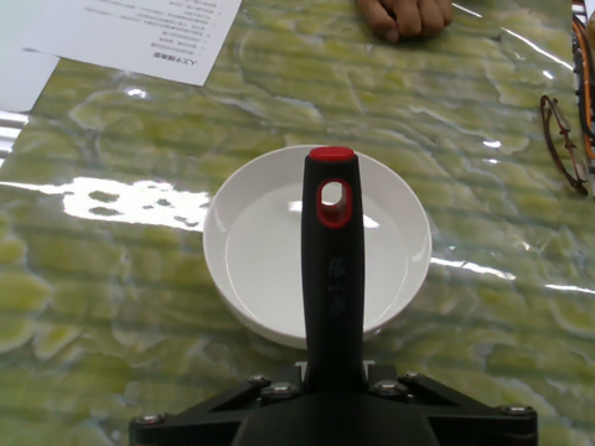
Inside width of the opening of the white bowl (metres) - 0.175m
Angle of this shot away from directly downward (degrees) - 32 degrees
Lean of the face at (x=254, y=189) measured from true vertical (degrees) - 19 degrees
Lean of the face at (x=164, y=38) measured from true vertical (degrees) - 89 degrees
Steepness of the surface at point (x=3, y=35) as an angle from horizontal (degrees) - 1 degree
